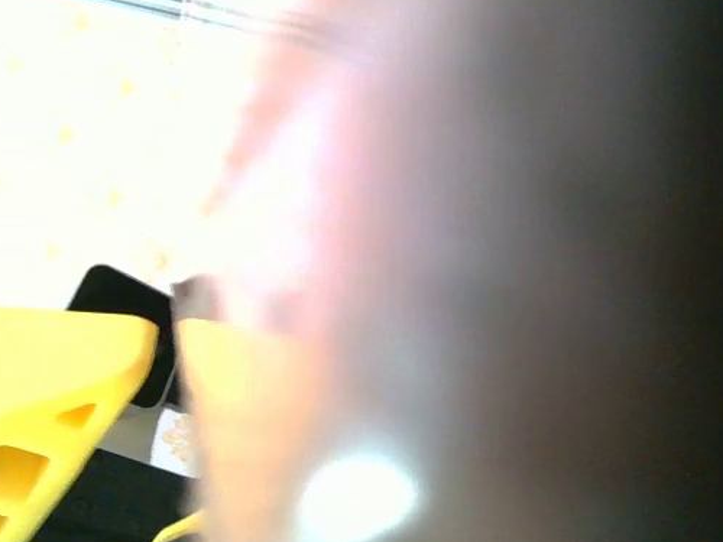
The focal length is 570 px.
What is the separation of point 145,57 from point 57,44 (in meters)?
0.100

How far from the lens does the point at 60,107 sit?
683mm

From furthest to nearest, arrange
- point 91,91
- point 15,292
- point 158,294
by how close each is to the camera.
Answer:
1. point 91,91
2. point 15,292
3. point 158,294

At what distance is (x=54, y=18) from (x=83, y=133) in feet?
0.481

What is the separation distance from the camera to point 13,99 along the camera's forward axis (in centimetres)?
66.6

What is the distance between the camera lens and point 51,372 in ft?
0.319

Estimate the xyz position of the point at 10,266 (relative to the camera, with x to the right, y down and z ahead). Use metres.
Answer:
(-0.400, -0.005, 0.651)

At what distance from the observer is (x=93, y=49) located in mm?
701

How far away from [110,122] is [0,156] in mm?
127

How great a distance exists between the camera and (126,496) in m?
0.169

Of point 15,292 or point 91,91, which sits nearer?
point 15,292

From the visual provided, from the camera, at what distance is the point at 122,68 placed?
71.0cm

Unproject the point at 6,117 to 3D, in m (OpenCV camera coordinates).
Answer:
(-0.414, -0.179, 0.662)

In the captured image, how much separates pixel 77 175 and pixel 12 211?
8.1 cm

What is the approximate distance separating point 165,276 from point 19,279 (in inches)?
6.22

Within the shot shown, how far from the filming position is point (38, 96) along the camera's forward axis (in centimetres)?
67.5

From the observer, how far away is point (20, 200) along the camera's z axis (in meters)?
0.660

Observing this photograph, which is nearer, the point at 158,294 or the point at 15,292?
the point at 158,294

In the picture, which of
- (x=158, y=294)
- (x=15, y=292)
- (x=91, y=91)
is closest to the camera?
(x=158, y=294)

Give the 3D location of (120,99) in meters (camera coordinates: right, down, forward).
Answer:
(-0.301, -0.215, 0.707)

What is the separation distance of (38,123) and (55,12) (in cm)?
14.3

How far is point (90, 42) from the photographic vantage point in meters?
0.700
